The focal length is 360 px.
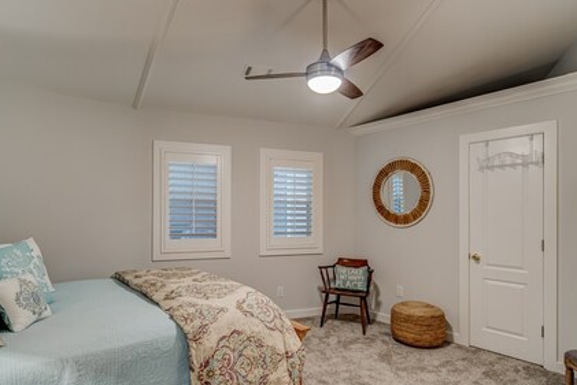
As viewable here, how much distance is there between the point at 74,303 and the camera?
2.39 meters

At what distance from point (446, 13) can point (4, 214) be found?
4.13 meters

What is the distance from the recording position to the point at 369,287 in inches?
170

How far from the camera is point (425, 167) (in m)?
4.06

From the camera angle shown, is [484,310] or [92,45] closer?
[92,45]

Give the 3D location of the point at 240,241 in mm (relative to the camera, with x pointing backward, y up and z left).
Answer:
(-4287, -590, 570)

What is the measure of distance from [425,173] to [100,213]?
347 cm

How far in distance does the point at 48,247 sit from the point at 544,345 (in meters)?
4.59

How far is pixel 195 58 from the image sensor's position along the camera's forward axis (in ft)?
10.6

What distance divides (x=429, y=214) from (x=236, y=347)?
2.82 metres

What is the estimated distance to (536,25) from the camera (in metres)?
3.04

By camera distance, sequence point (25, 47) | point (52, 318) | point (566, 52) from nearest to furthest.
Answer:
point (52, 318), point (25, 47), point (566, 52)

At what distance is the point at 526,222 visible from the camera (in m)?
3.30

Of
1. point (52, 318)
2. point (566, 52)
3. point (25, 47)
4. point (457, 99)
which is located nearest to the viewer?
point (52, 318)

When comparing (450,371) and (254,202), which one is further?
(254,202)

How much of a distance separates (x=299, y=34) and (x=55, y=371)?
282 centimetres

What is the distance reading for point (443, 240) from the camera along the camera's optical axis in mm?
3899

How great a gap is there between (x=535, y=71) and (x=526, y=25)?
854mm

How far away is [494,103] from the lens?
3536 mm

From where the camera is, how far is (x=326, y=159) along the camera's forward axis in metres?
4.80

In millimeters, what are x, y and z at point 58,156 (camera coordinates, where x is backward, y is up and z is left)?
(-3465, 339, 2205)

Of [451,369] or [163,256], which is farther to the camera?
[163,256]

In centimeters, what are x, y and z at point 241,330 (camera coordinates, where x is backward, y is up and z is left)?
(-205, -79, 27)
